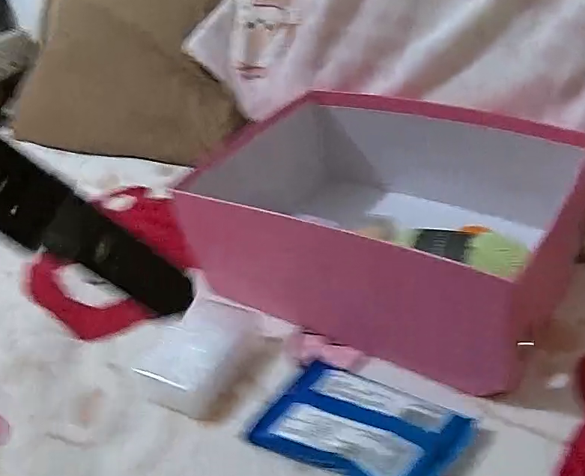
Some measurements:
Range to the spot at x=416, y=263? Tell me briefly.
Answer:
Relative to the camera, the spot at x=416, y=263 sits at a depth of 31.8 cm.
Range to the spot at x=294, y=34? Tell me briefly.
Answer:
Relative to the camera, the spot at x=294, y=34 sits at a depth of 58.0 cm.
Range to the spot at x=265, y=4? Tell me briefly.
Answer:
Relative to the camera, the spot at x=265, y=4 sits at a depth of 59.7 cm.
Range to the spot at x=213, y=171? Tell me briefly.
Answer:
Relative to the camera, the spot at x=213, y=171 sits at a depth of 48.1 cm.
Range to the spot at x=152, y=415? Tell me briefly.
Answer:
Relative to the camera, the spot at x=152, y=415 sits at a depth of 38.1 cm.
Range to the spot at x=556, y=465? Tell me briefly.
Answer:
Relative to the camera, the spot at x=556, y=465 sits at a depth of 28.7 cm.
